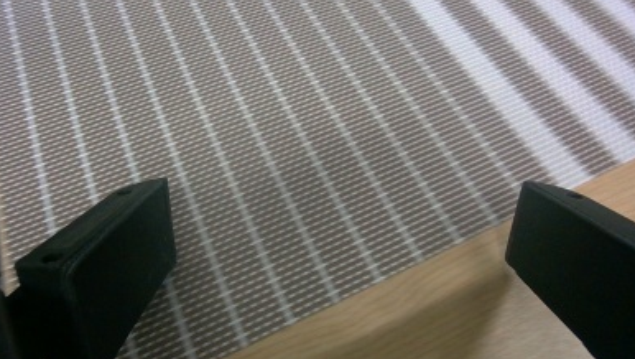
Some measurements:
does the spot at pixel x=185, y=86 exceed 7 cm in distance from the camera
(Y/N) Y.
depth from camera for the spot at pixel x=387, y=76
Use centimeters. 12.4 cm.
Distance from camera to the spot at pixel x=211, y=219: does it exceed 5 cm? (Y/N) Y.
Give the depth of the spot at pixel x=570, y=351 relative to the camera. Use centimeters. 9.0 cm.
The spot at pixel x=252, y=252: less than 20 cm from camera? (Y/N) Y.
Find the depth of the spot at pixel x=486, y=5. Use centimeters. 14.0 cm.
From the viewpoint of this shot, is the spot at pixel x=231, y=157 under 8 cm away? (Y/N) N.
